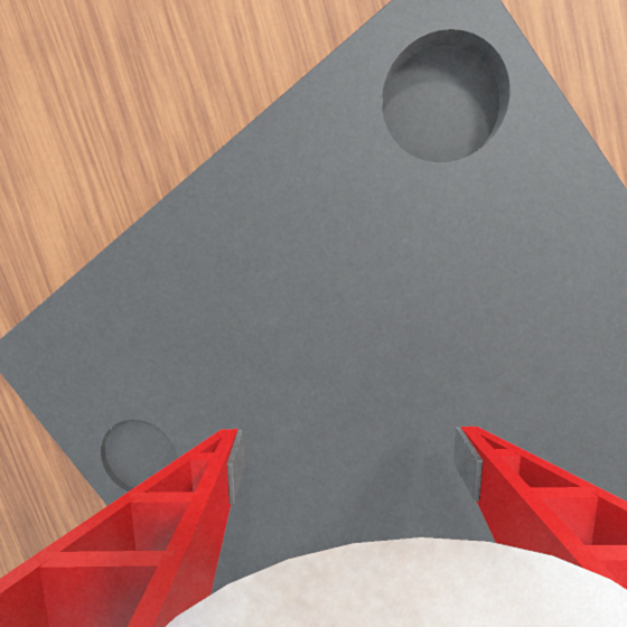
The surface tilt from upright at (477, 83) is 90 deg.
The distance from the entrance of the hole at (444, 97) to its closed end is 0.014 metres.
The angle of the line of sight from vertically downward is 14 deg.
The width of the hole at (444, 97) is 0.038 metres.
